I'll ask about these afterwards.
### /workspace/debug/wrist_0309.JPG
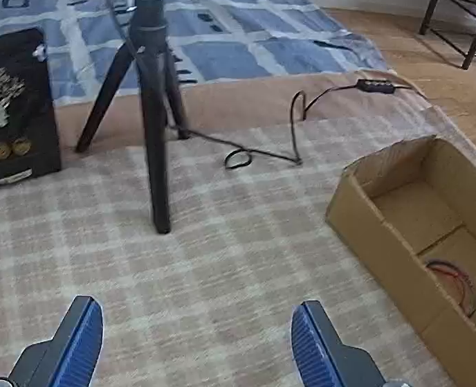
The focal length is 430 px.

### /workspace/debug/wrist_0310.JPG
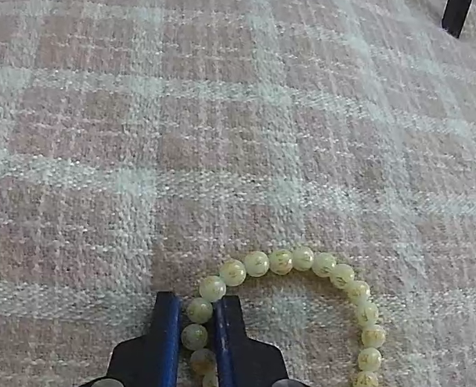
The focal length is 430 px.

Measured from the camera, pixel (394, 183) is 155 mm away.
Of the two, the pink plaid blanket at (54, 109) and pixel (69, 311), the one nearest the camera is pixel (69, 311).
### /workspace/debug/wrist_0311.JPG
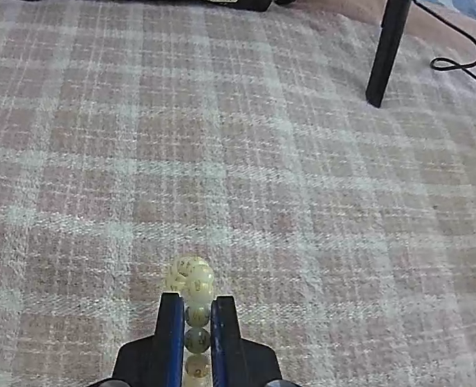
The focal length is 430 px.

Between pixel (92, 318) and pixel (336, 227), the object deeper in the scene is pixel (336, 227).
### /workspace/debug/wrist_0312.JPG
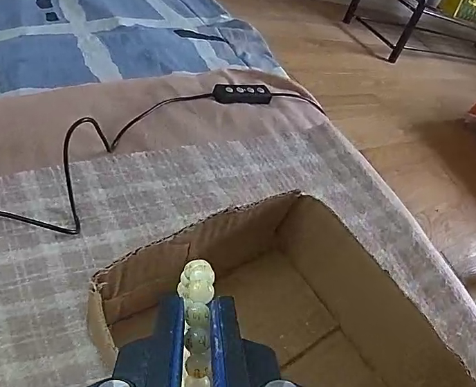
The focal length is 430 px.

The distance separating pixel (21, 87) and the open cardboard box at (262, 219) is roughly 295 mm.
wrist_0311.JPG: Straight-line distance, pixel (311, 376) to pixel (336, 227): 86 mm.
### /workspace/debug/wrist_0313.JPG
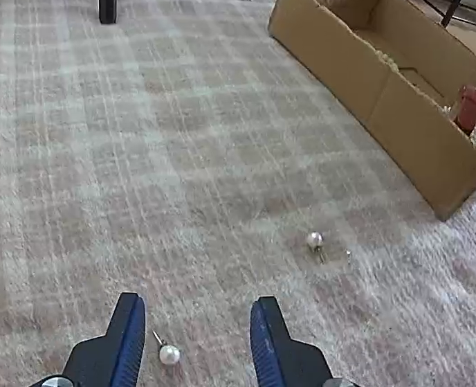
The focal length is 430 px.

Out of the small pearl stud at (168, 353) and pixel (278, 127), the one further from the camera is pixel (278, 127).
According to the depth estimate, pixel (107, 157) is 244 mm from the camera.
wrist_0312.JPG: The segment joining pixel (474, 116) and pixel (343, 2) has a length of 929 mm.
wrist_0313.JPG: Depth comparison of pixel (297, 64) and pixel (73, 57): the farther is pixel (297, 64).
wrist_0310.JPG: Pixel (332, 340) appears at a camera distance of 121 mm.
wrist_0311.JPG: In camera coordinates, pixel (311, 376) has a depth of 183 mm.
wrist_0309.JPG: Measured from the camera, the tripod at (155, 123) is 340 mm away.
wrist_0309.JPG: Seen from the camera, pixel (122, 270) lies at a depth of 334 mm.
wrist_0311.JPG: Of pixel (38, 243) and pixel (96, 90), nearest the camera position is pixel (38, 243).
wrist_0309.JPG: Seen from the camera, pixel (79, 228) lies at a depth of 354 mm.
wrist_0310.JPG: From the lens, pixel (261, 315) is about 119 mm away.
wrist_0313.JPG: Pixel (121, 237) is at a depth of 211 mm.
